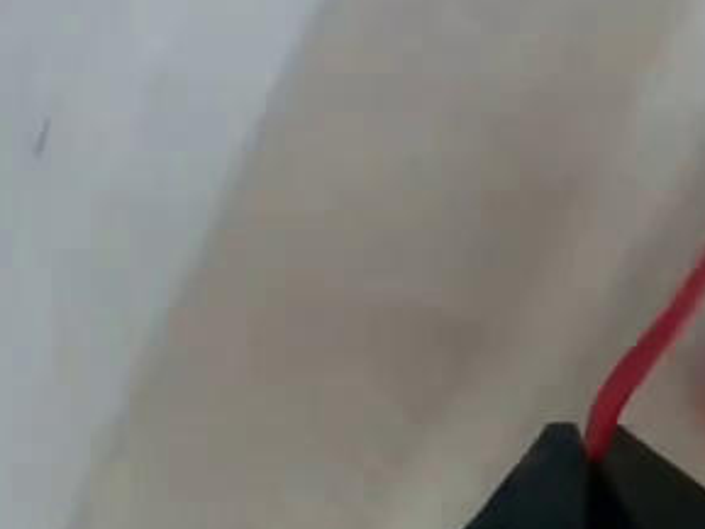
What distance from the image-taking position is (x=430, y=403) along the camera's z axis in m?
0.117

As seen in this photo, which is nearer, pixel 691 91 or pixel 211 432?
pixel 691 91

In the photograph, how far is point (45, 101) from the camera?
127 millimetres

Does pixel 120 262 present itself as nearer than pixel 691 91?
No

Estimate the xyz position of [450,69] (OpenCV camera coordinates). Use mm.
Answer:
(14, -27, 112)

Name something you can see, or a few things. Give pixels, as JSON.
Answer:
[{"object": "red rubber band", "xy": [676, 318]}]

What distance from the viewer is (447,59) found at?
0.369 feet

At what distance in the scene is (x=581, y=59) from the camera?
10.8cm

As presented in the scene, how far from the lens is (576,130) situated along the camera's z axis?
0.357 feet

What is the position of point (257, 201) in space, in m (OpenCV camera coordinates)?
(-0.013, -0.009, 0.121)

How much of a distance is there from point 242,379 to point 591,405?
53mm

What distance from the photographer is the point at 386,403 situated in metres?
0.119

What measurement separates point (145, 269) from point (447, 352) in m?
0.047

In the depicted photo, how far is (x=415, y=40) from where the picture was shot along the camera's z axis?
0.371ft

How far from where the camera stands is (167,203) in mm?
124

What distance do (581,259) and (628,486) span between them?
1.54 inches

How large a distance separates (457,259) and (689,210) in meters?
0.034

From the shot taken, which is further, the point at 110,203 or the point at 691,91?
the point at 110,203
